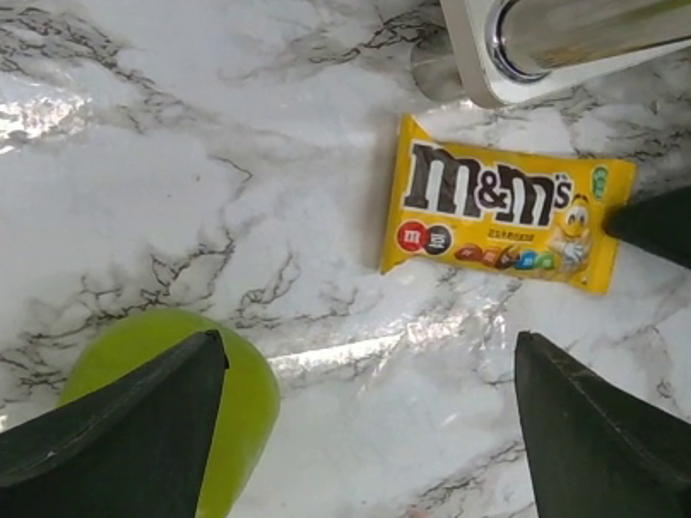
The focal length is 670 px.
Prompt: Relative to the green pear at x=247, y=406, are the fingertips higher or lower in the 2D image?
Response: Higher

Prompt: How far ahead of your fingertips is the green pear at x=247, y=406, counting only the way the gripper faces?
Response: 1.8 cm

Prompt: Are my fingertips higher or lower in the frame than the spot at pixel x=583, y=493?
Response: Higher

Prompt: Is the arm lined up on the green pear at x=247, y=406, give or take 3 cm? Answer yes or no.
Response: No

